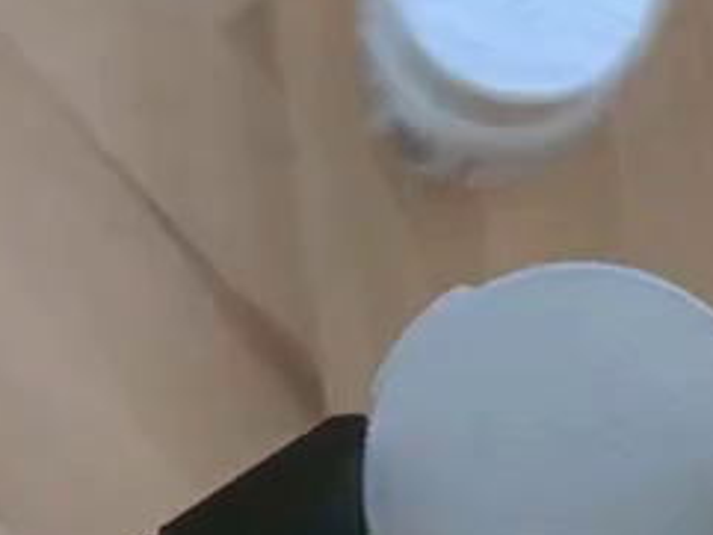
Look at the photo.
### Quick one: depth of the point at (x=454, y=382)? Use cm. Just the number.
9.4

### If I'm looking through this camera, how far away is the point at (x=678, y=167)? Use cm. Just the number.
23.7

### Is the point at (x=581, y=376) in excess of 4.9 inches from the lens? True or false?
False

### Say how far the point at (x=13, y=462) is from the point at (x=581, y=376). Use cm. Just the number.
22.6

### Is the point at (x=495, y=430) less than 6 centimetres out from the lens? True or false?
False

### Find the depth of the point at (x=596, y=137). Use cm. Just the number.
23.8

